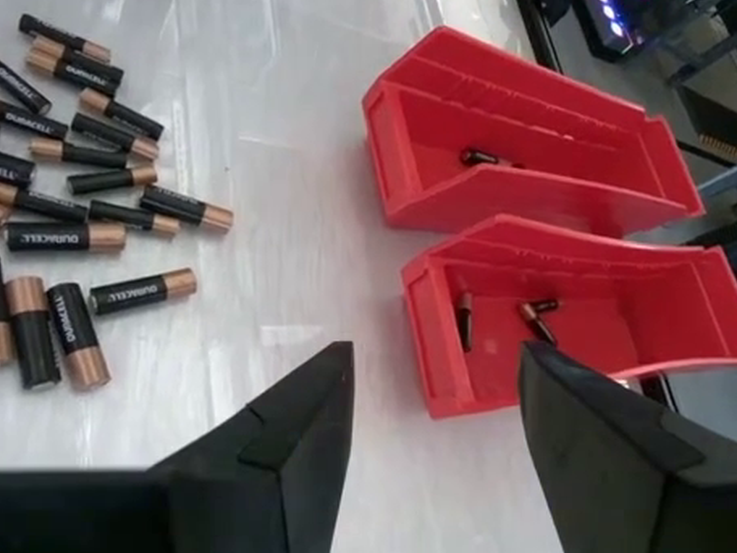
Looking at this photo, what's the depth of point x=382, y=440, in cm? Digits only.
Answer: 31.1
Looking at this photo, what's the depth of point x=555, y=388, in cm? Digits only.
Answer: 8.6
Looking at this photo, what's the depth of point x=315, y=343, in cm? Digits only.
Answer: 31.3
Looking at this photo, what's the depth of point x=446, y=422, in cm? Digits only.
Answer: 34.2
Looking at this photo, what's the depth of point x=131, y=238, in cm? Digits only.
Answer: 27.9
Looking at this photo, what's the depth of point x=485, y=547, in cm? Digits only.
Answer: 32.1
